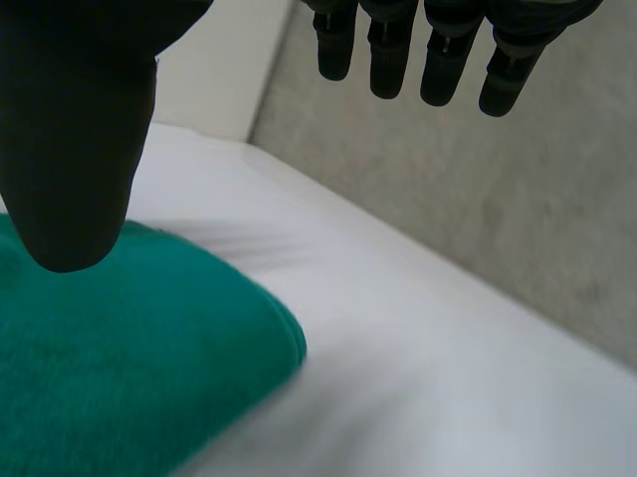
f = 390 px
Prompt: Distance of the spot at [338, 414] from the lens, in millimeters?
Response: Roughly 257 millimeters.

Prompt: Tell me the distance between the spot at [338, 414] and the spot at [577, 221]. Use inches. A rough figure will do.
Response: Roughly 20 inches.

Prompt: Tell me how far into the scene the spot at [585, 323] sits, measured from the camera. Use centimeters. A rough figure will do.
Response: Roughly 57 centimeters.

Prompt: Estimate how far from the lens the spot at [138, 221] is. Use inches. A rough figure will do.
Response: Roughly 16 inches.

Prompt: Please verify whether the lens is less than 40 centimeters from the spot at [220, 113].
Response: No.

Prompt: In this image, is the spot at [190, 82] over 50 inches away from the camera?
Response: No.

